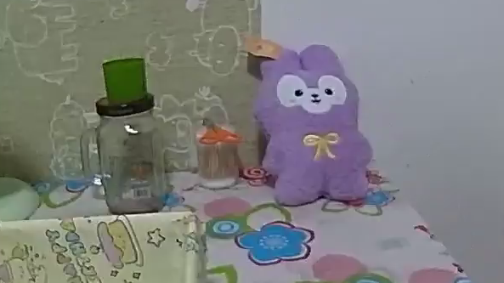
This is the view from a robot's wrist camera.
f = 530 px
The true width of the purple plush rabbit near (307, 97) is 4.7 inches.
